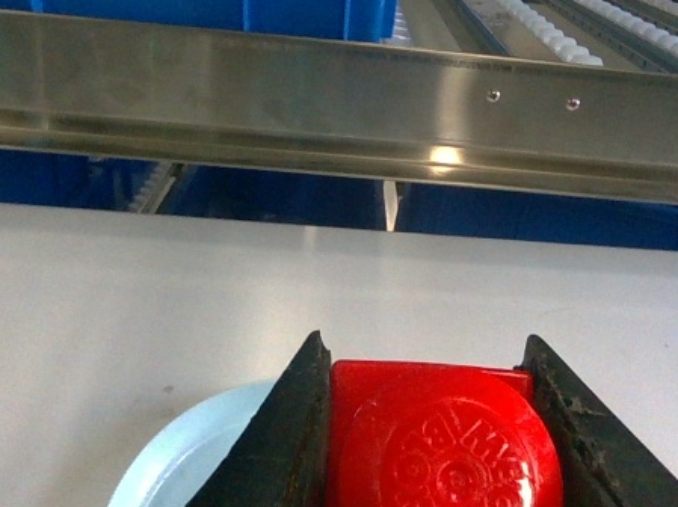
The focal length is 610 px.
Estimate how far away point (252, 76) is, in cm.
40.4
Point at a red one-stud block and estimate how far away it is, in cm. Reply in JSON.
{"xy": [444, 473], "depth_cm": 7.0}
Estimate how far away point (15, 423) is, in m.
0.353
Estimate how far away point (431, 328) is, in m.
0.448
